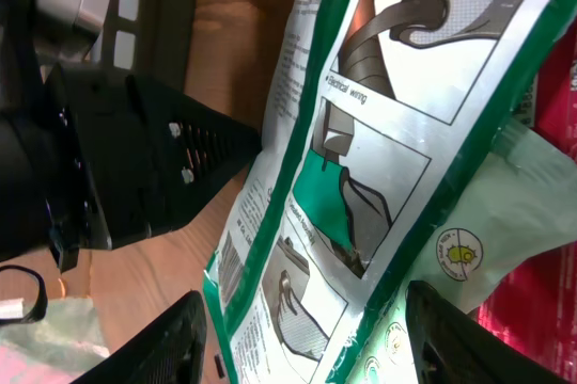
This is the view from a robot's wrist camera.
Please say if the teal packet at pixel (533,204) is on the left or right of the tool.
right
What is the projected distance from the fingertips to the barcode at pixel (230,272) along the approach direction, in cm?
approximately 8.1 cm
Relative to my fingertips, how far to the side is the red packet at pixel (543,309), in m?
right: 0.062 m
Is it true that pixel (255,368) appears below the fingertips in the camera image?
yes
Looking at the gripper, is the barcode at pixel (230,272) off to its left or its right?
left
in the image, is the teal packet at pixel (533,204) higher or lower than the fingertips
higher
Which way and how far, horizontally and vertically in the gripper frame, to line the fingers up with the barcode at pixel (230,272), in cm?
left: 3.7 cm / down: 4.8 cm
